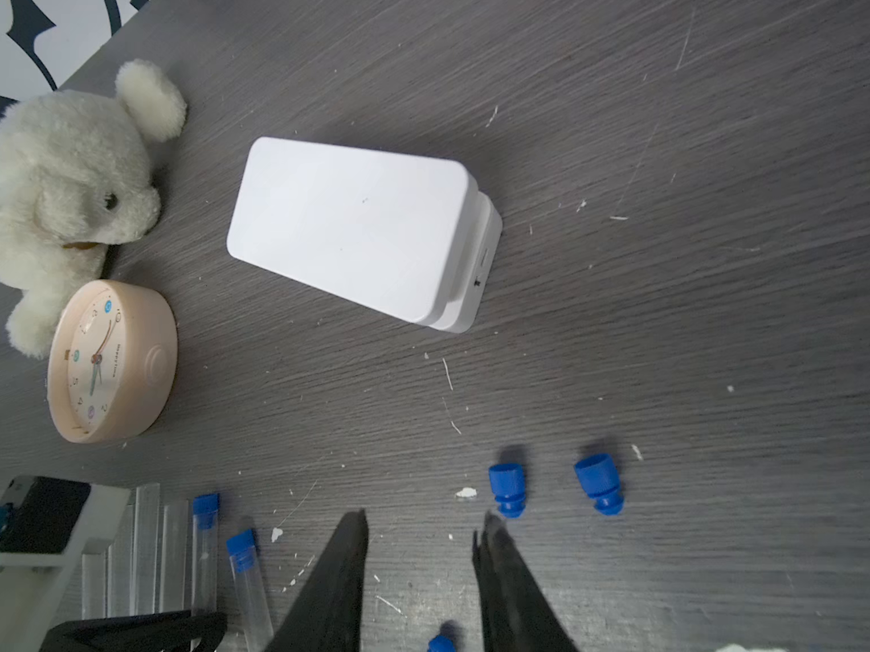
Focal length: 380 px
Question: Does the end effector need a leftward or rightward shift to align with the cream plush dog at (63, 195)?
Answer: It's left for the cream plush dog at (63, 195).

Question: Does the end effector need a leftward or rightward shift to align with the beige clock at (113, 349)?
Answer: It's left for the beige clock at (113, 349).

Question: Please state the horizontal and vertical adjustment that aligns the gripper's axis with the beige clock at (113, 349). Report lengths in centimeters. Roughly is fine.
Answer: To center the beige clock at (113, 349) on the tool axis, the gripper moves 25 centimeters to the left and 7 centimeters down.

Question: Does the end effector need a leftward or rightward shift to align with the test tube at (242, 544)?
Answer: It's left for the test tube at (242, 544).

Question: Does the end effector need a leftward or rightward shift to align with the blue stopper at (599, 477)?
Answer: It's right for the blue stopper at (599, 477).

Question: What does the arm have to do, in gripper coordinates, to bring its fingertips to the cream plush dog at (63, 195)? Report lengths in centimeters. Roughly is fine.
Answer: Move 27 centimeters to the left, 4 centimeters up and 22 centimeters forward.

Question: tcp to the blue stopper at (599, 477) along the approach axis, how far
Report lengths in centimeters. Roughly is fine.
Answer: Approximately 5 centimeters.

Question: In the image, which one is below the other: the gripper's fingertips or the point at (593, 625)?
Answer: The point at (593, 625) appears below the gripper's fingertips in the image.

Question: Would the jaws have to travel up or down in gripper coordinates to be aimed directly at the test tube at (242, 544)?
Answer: In the tool frame, the vertical direction toward the test tube at (242, 544) is down.

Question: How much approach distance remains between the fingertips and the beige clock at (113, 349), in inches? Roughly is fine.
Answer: 7 inches along the approach axis.

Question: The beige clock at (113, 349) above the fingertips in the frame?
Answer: Yes.

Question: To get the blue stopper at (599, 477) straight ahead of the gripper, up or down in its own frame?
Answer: For pointing at the blue stopper at (599, 477), the required vertical shift in the end effector's frame is down.

